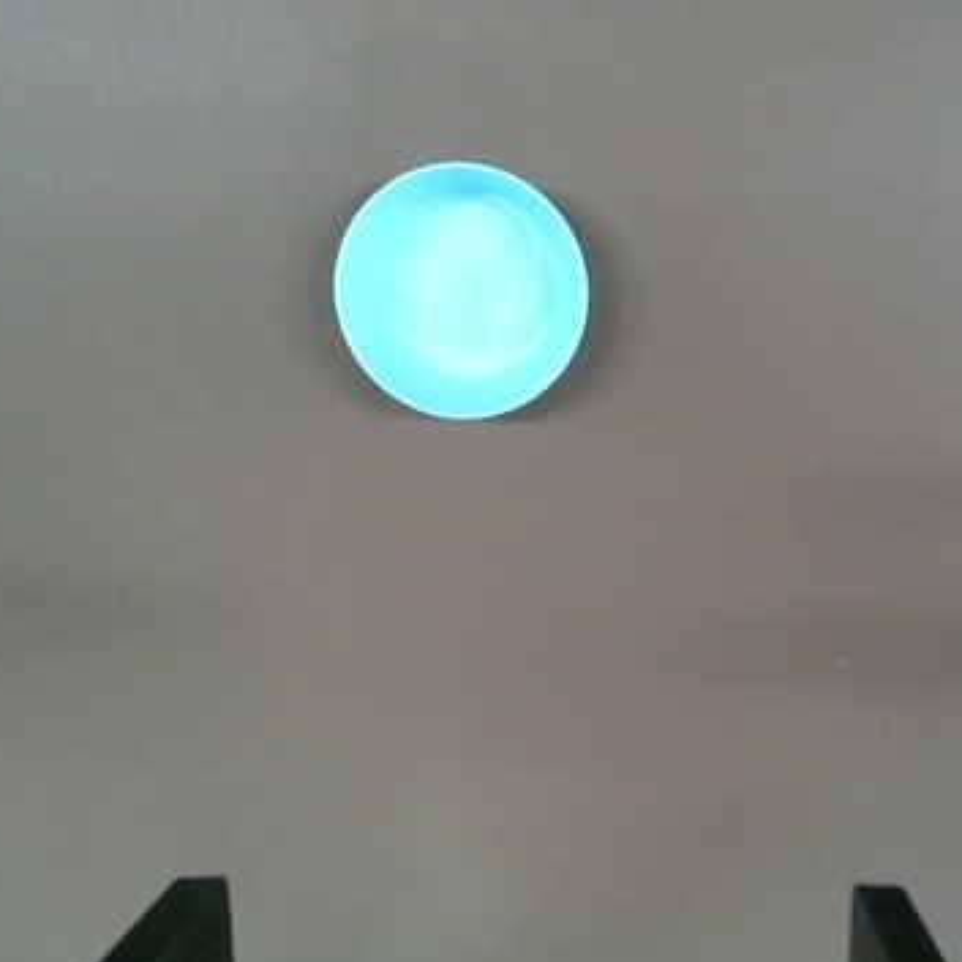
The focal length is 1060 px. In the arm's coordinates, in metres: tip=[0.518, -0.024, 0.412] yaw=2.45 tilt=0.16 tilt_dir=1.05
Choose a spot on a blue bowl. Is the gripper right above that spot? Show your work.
Blue bowl: pixel (459, 268)
Spot straight below the gripper: (569, 425)
Error right in the picture ~ -0.054 m
Error up in the picture ~ 0.082 m
Picture right, in the arm's axes = (cos(yaw), sin(yaw)) = (cos(2.45), sin(2.45)) = (-0.770, 0.638)
Picture up, in the arm's axes = (-sin(yaw), cos(yaw)) = (-0.638, -0.770)
Move = error right * picture right + error up * picture up = -0.054 * (-0.770, 0.638) + 0.082 * (-0.638, -0.770) = (-0.011, -0.098) m
Goal = tip + move = (0.518, -0.024) + (-0.011, -0.098) = (0.507, -0.122) m
Length of the move = sqrt((-0.011)**2 + (-0.098)**2) = 0.099 m
Lined up (within 0.02 m)? 0.099 >= 0.02, so no
